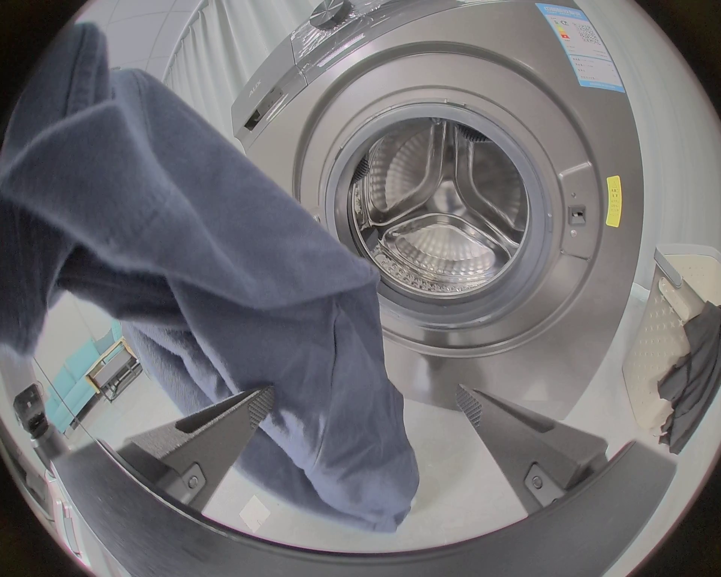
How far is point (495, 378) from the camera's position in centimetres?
30.2

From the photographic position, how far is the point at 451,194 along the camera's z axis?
443 mm

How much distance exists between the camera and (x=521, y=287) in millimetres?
211

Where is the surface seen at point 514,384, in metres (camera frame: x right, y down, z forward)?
(0.288, 0.182, 0.284)

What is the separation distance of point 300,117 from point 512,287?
0.39m

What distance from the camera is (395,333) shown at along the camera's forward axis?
385 mm

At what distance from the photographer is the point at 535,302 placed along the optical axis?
208 millimetres

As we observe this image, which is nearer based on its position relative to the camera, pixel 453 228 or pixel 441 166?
pixel 441 166

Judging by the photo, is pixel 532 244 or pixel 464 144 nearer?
pixel 532 244

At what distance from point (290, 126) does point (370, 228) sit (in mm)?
384

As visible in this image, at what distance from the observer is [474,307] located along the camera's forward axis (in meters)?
0.27

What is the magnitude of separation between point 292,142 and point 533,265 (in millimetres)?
392

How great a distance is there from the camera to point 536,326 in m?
0.22

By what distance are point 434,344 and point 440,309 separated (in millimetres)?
69

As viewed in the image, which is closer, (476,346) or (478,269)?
(476,346)

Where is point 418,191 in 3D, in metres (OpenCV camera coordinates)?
(0.152, -0.258, 0.480)

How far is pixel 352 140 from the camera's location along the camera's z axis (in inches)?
8.75
